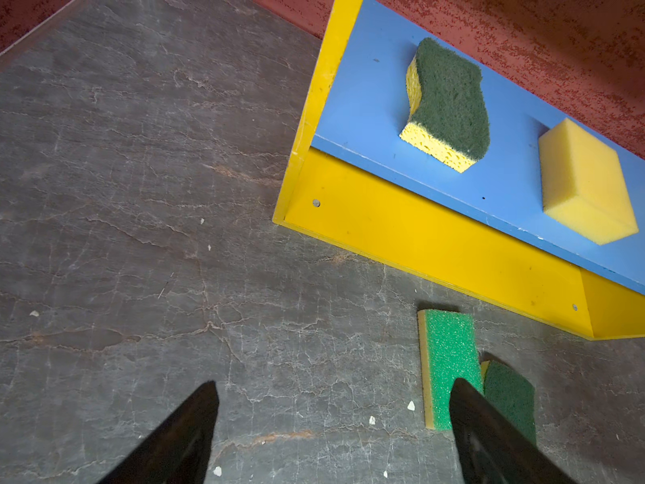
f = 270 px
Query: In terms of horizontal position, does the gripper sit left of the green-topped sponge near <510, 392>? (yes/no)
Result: Yes.
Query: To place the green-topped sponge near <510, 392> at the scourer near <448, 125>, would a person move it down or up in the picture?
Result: Up.
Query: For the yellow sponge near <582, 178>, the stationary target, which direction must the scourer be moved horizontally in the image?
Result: Right.
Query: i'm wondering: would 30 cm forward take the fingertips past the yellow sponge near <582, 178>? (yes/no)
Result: Yes.
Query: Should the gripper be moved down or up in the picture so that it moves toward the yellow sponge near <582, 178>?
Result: Up.
